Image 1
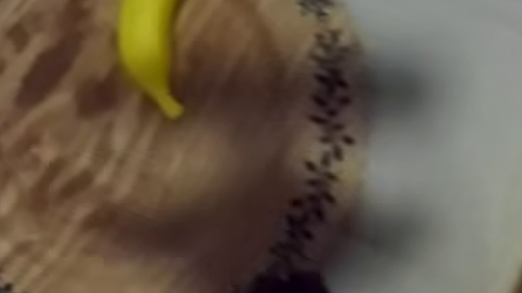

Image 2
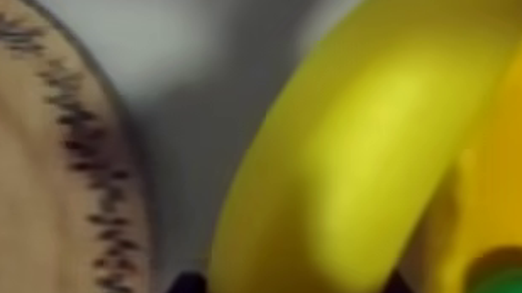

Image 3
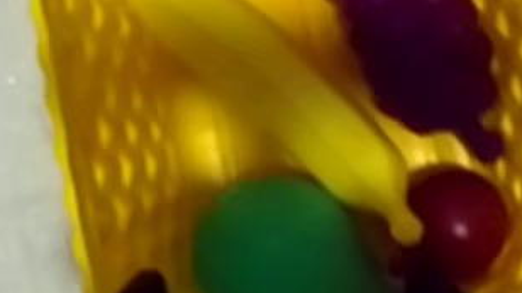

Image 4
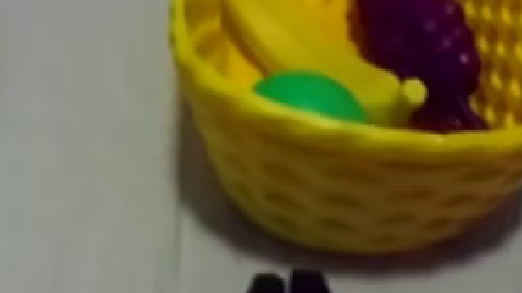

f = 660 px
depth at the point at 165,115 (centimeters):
34.0
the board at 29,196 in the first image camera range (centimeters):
39.8
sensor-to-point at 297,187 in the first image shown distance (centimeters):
38.1
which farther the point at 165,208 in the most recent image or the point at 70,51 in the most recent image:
point at 70,51 in the most recent image
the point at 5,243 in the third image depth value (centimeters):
29.0
